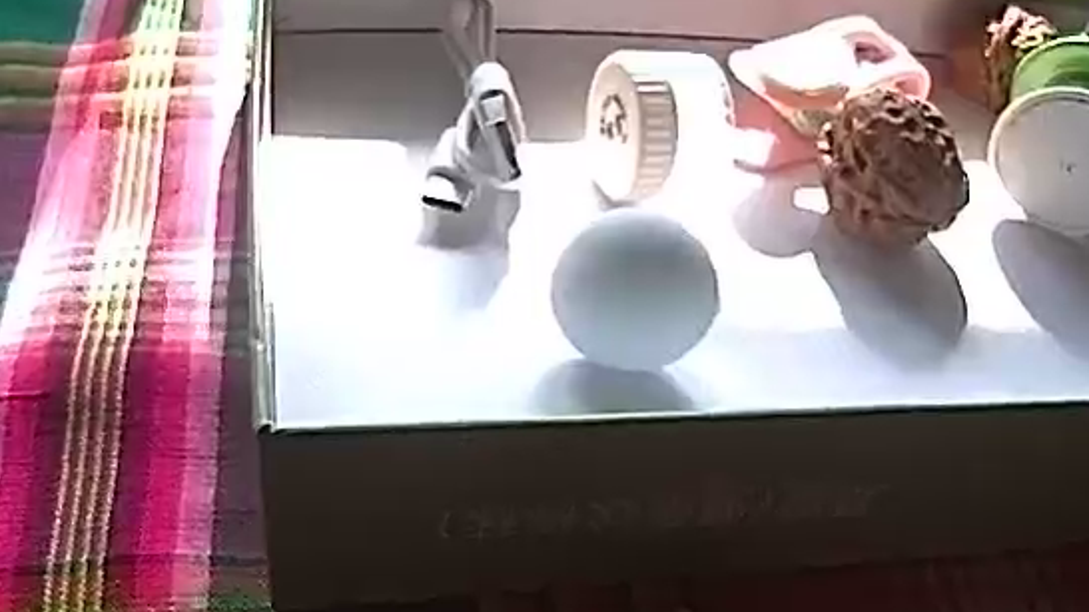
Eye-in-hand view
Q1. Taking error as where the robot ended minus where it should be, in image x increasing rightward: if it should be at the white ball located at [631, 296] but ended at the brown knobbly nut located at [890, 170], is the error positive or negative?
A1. Positive.

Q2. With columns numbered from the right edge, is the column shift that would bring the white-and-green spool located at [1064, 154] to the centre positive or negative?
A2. Positive.

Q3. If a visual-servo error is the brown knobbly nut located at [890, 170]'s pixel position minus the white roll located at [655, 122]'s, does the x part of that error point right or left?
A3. Right.

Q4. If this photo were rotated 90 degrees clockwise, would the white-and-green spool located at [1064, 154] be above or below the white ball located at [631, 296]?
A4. Below.

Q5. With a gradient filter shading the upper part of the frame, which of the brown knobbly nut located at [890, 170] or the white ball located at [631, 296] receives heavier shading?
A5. The brown knobbly nut.

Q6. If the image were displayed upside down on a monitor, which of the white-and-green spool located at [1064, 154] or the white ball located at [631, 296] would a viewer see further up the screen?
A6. The white ball.

